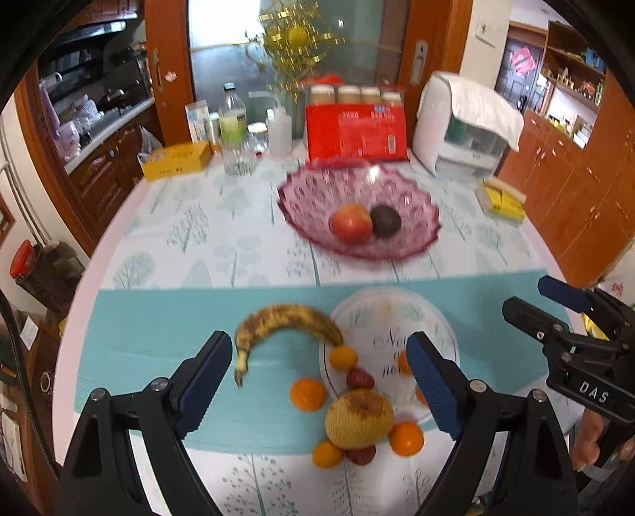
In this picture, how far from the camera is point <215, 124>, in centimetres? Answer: 53.6cm.
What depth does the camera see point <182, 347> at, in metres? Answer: 0.286m.
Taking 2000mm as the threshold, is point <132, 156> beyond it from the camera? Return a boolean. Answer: False
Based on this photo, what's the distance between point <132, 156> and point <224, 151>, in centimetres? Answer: 141.3cm.
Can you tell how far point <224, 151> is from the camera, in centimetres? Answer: 50.5cm.
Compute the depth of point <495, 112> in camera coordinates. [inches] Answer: 15.9in.
